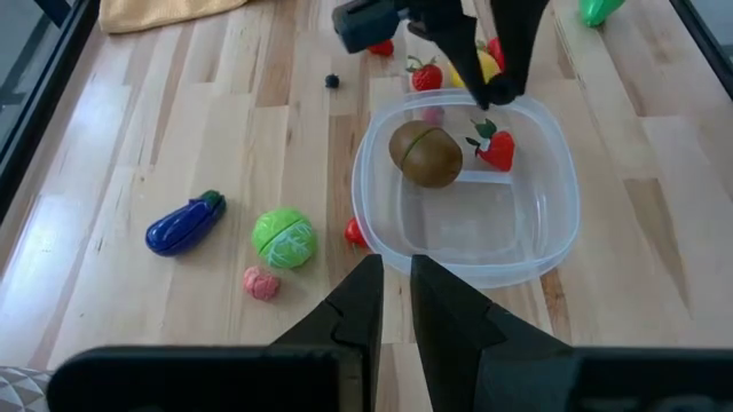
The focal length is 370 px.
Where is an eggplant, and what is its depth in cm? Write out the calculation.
Pixel: (183, 221)
Endpoints: (178, 209), (199, 242)
Span in pixels = sqrt((199 - 178)^2 + (242 - 209)^2) = 39 px
Real span ≈ 3.3 cm
Distance = focal length * real span / span in pixels = 370 * 3.3 / 39 = 31.3 cm
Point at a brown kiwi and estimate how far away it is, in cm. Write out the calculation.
Pixel: (426, 155)
Endpoints: (398, 127), (452, 181)
Span in pixels = sqrt((452 - 398)^2 + (181 - 127)^2) = 76 px
Real span ≈ 6.7 cm
Distance = focal length * real span / span in pixels = 370 * 6.7 / 76 = 32.6 cm
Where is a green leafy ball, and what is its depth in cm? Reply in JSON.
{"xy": [282, 238], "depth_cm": 29.1}
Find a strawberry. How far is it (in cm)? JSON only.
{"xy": [493, 144], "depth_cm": 33.3}
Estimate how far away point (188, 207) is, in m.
0.320
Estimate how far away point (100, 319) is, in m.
0.306
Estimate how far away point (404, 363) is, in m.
0.276
